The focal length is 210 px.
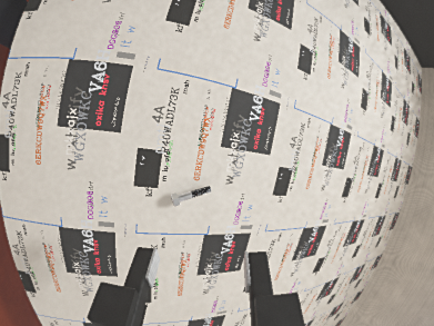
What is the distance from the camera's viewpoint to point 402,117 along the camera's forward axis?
0.395 m

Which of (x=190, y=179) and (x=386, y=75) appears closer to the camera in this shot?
(x=190, y=179)

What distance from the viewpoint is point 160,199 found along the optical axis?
208 mm

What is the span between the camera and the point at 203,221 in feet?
0.762

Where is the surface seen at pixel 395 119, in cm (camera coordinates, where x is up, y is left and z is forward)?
(11.7, -45.1, 37.7)

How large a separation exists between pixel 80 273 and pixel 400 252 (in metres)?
0.904

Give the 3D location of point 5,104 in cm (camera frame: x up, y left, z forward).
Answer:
(6.3, 21.4, 12.3)

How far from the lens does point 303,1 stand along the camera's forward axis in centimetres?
21.9

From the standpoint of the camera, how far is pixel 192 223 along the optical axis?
22.7 centimetres

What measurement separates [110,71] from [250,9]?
0.172 meters

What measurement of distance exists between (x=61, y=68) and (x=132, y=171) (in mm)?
128

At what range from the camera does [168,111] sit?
19.3cm

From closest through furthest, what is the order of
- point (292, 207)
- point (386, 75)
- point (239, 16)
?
point (239, 16), point (292, 207), point (386, 75)

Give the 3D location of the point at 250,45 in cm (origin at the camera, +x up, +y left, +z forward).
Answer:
(13.4, -3.7, 20.7)

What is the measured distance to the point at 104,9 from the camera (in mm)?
144

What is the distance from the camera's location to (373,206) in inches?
15.84

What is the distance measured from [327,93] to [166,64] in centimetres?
22.8

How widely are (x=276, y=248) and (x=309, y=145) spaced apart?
0.163 metres

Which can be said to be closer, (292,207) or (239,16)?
(239,16)

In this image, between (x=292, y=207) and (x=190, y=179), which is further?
(x=292, y=207)

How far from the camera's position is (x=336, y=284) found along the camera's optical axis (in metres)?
0.429

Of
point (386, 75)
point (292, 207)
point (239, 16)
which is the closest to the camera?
point (239, 16)

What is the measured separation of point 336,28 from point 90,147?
1.267 feet
